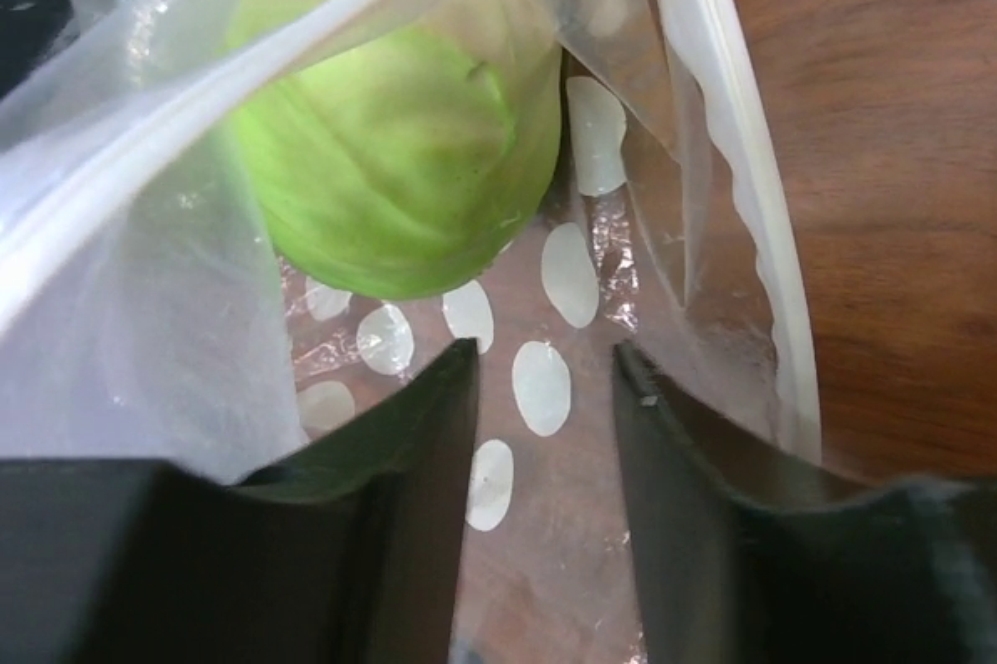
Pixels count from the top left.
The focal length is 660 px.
**Question:** An arrow in the image starts at the green fruit at <402, 146> and ends at the zip strip at <768, 213>. Ignoring vertical movement, which way does it point, right or left?
**Answer:** right

**Question:** Does the zip strip at <768, 213> lie within pixel columns width / 2 to width?
**Answer:** yes

